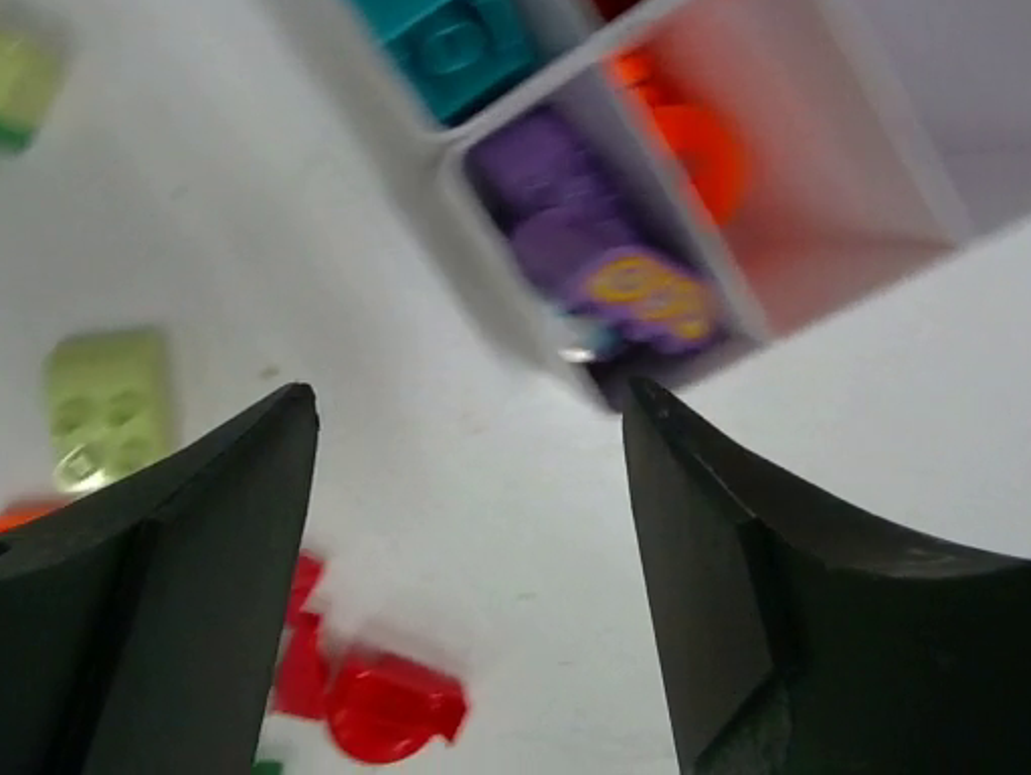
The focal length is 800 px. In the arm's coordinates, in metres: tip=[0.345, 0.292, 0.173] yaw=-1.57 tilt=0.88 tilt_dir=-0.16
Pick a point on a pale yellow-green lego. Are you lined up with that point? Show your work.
Pale yellow-green lego: pixel (104, 379)
Going straight down, the gripper lands at: (407, 346)
Gap right in the picture ~ -0.101 m
Gap up in the picture ~ -0.008 m
Picture right, in the arm's axes = (cos(yaw), sin(yaw)) = (cos(-1.57), sin(-1.57)) = (0.001, -1.000)
Picture up, in the arm's axes = (-sin(yaw), cos(yaw)) = (1.000, 0.001)
Move = gap right * picture right + gap up * picture up = -0.101 * (0.001, -1.000) + (-0.008) * (1.000, 0.001) = (-0.008, 0.101) m
New position = tip + move = (0.345, 0.292) + (-0.008, 0.101) = (0.337, 0.393) m
Distance to move = sqrt((-0.008)**2 + 0.101**2) = 0.101 m
Lined up (within 0.02 m)? 0.101 >= 0.02, so no
